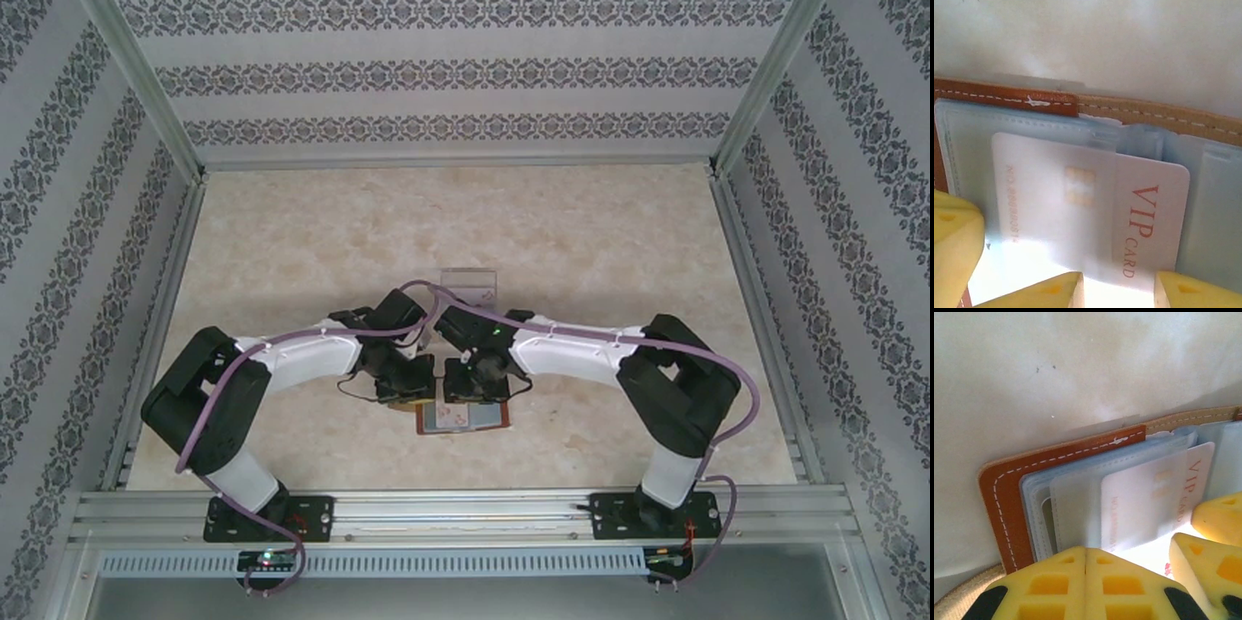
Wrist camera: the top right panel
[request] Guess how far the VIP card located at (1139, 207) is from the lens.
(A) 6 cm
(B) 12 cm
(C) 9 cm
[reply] C
